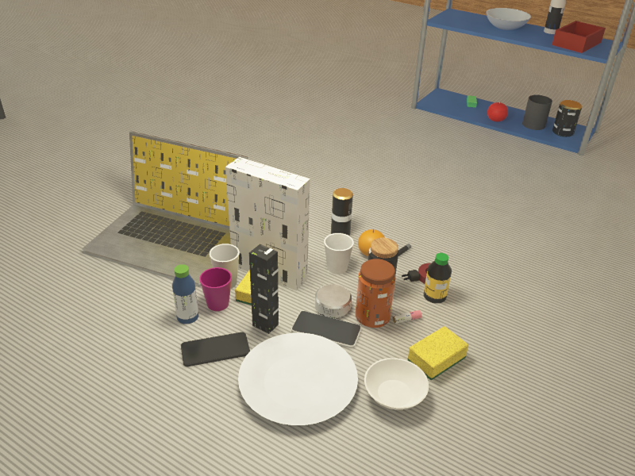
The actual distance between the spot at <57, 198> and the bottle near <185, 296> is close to 0.69 meters.
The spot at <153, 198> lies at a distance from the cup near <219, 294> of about 0.47 meters.
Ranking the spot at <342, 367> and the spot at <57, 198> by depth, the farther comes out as the spot at <57, 198>.
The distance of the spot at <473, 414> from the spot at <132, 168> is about 1.09 meters.
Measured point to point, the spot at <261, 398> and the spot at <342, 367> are 0.18 meters apart.
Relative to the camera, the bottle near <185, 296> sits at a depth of 1.33 meters.
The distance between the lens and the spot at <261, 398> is 1.20 meters.
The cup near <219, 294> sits 1.37 meters from the camera.
